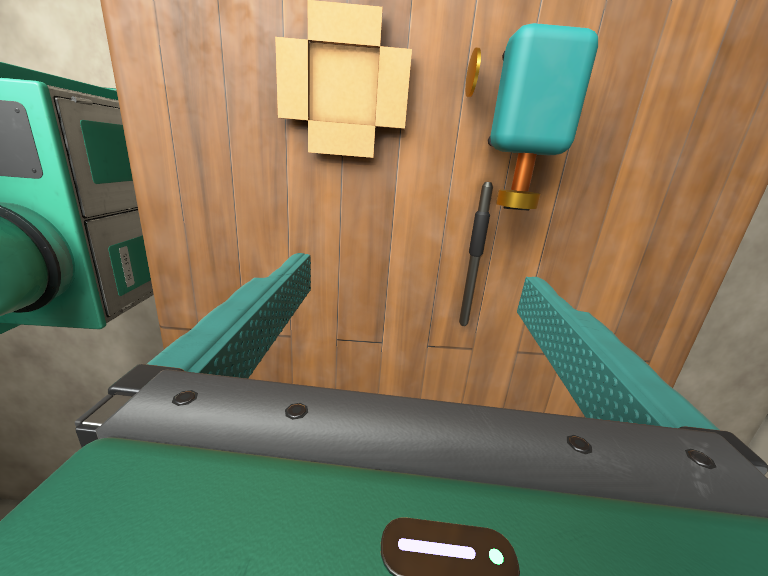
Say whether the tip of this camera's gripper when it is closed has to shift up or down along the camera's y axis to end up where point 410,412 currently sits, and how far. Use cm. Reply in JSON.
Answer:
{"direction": "down", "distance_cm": 3.0}

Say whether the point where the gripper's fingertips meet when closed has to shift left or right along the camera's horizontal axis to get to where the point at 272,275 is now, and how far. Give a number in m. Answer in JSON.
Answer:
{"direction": "left", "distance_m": 0.074}

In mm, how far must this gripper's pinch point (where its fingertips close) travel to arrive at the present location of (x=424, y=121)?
347

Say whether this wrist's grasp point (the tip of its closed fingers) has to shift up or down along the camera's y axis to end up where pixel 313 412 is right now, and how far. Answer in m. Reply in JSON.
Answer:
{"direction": "down", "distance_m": 0.029}

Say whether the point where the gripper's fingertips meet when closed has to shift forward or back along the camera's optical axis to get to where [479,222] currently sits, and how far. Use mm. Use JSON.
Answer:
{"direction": "forward", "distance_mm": 292}

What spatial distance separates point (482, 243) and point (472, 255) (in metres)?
0.024

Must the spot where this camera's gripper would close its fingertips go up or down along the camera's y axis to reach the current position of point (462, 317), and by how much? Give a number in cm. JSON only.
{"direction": "down", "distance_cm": 5.2}

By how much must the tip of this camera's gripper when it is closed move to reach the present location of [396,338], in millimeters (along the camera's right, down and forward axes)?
(3, 91, 382)

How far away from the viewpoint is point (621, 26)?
0.427 metres

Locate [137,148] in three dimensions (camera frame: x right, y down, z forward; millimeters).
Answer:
(-351, -199, 481)

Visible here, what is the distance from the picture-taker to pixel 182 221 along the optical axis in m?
0.518

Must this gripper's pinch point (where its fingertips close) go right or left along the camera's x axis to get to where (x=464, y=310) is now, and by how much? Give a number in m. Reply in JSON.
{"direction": "right", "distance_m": 0.113}

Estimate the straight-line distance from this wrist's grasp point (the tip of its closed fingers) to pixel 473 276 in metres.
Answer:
0.346

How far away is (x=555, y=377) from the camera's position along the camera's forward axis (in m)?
0.617

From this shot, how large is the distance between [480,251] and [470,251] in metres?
0.015

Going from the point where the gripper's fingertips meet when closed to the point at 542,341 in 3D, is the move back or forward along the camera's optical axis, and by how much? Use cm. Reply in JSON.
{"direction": "back", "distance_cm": 3.8}

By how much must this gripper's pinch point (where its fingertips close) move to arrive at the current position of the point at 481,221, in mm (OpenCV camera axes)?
(125, -95, 290)

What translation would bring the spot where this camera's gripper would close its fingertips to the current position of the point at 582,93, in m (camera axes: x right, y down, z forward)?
(0.204, -0.216, 0.172)

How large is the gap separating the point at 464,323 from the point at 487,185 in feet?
0.723

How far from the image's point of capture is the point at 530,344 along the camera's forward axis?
593 millimetres
